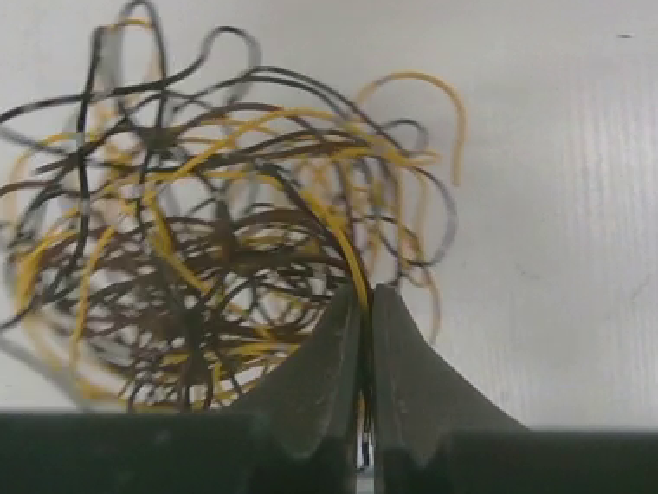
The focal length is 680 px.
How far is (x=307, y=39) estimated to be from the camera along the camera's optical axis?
0.326m

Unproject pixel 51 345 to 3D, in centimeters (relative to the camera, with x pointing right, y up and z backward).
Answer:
(-15.2, -5.4, -38.1)

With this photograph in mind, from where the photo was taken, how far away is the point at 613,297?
0.306m

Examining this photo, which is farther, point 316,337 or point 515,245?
point 515,245

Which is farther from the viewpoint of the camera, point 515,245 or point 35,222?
point 35,222

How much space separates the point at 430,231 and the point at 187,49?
0.153 meters

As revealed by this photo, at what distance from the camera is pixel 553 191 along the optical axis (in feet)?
1.006

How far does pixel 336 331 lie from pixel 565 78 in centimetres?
23.4

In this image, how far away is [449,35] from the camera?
1.016ft

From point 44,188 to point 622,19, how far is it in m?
0.303

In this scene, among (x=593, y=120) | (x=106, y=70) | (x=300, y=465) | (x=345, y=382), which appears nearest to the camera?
(x=300, y=465)

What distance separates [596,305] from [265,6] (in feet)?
0.704

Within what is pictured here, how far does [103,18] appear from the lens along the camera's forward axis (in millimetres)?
352

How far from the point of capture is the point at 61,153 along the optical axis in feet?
1.199

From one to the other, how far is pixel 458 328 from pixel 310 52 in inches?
5.97

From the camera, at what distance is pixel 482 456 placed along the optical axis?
3.3 cm

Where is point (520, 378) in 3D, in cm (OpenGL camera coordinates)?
(9.3, -6.3, -32.1)

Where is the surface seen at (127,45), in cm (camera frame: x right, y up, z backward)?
(-10.3, 10.4, -35.0)

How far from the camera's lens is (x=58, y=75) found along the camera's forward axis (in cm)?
36.2

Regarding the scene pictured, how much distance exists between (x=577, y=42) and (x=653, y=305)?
0.412ft

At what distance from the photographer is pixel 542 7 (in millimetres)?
298

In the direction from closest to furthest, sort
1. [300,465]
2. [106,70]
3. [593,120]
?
[300,465]
[593,120]
[106,70]

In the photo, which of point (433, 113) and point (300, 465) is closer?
point (300, 465)
